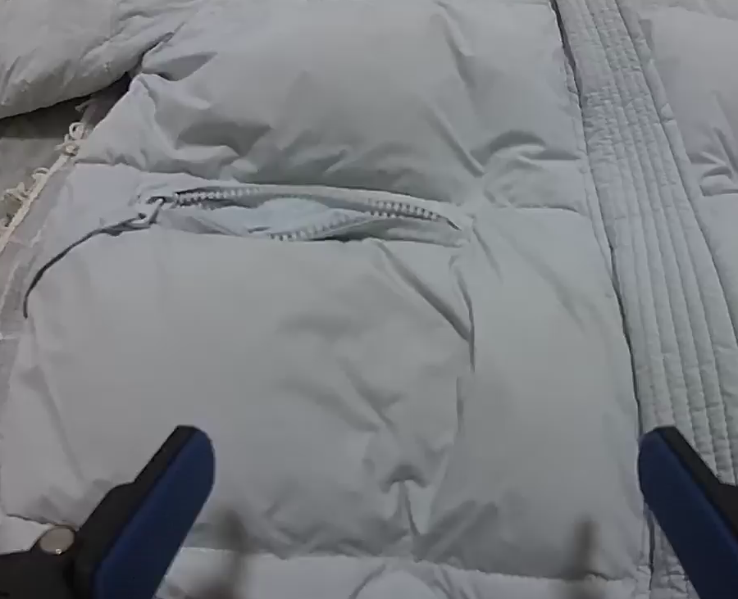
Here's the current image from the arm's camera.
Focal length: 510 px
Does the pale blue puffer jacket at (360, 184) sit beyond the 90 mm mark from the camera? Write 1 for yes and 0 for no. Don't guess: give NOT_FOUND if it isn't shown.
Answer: 1
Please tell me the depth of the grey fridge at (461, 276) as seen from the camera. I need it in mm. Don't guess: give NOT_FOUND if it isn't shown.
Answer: NOT_FOUND
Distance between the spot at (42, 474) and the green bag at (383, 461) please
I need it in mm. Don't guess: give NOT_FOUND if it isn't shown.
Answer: NOT_FOUND
